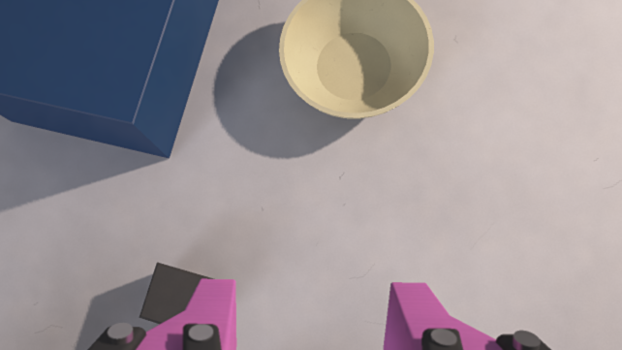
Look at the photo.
The cube located at (169, 293) closer than 500 mm to the fingertips? True or false?

true

Robot, is the bowl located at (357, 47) under 580 mm from your finger tips? True or false?

true

Which is in closer range of the fingertips, pixel (335, 323) or the box located at (93, 35)?

pixel (335, 323)

Could you work out how far sideways the hand must move to line up with pixel (405, 157)? Use millimeters. A rough figure will do. Just the number. Use signs: + is right.

77

How deep is pixel (405, 157) relative to the fingertips, in the gripper's pointing direction? Use millimeters. A rough figure will do. Just the number.

225

